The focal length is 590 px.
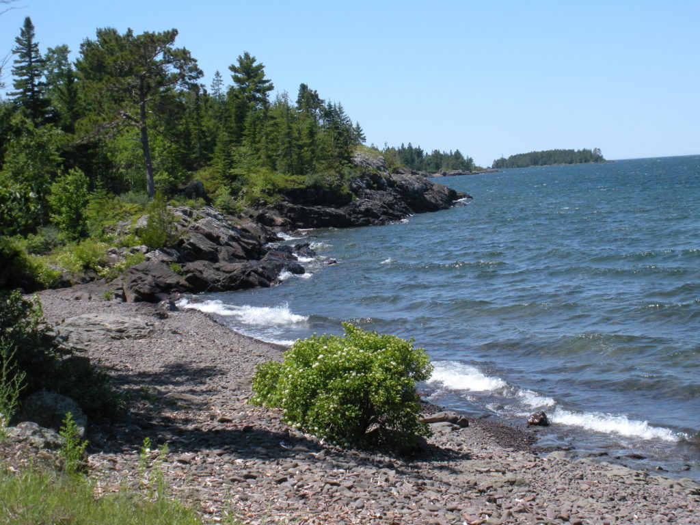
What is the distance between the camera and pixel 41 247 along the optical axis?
1303 inches

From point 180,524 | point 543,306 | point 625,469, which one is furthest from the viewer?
point 543,306

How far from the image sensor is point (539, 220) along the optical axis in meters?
61.5

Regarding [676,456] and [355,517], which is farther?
[676,456]

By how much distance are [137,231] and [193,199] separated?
528 inches

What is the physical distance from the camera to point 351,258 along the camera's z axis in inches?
1697

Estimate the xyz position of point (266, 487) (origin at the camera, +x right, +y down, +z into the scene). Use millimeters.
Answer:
(-1016, 2756, 7230)

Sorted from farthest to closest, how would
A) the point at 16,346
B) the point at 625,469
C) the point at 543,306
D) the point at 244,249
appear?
the point at 244,249
the point at 543,306
the point at 625,469
the point at 16,346

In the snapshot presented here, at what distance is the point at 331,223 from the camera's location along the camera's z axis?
6588cm

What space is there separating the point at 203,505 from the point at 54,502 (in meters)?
1.72

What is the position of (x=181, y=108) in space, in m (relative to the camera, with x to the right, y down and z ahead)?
(-11.77, -10.77, 41.28)

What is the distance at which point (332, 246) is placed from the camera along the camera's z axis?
5000cm

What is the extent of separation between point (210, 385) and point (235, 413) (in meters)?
2.61

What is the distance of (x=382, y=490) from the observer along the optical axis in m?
7.64

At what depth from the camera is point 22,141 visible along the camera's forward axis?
32.3 m

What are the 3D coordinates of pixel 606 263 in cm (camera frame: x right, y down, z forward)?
(1473, 6, 3400)

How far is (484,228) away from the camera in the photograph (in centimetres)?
5875

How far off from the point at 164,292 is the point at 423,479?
22.9m

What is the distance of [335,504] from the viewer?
701 cm

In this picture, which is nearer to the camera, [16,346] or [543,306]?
[16,346]

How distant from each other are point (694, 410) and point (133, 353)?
14.0 meters

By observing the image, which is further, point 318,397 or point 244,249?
point 244,249

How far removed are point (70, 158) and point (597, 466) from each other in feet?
143
